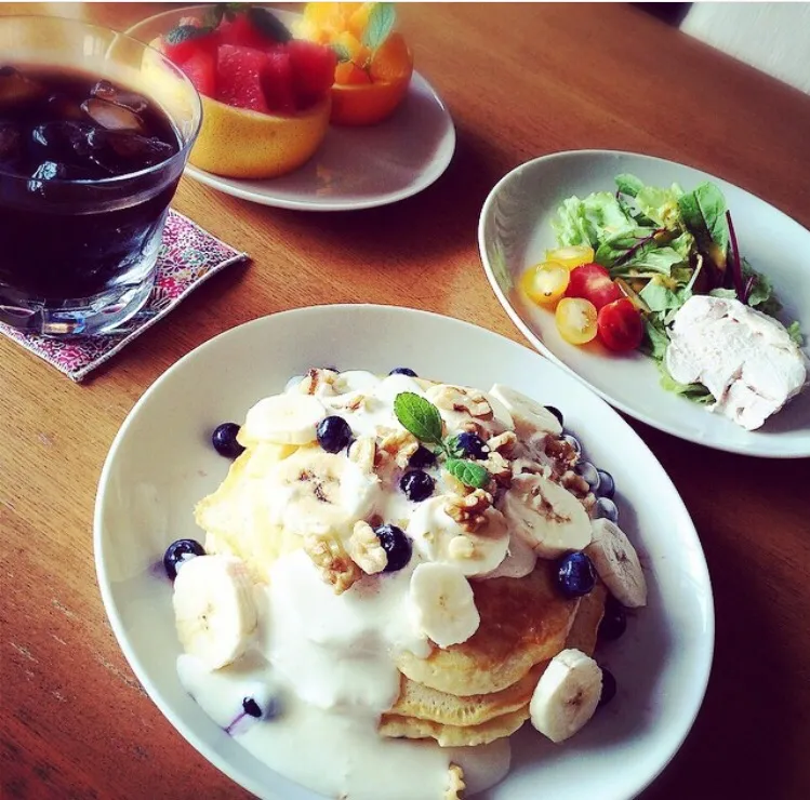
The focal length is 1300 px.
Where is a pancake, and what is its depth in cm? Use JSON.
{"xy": [499, 636], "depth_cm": 45.1}
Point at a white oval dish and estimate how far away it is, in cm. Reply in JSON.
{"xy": [634, 371], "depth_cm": 60.6}
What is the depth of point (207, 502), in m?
0.478
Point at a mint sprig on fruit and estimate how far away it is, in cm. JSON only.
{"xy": [432, 432], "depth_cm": 46.8}
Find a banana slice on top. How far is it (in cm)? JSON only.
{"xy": [319, 492], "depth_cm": 46.0}
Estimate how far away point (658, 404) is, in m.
0.587
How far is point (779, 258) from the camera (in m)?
0.699
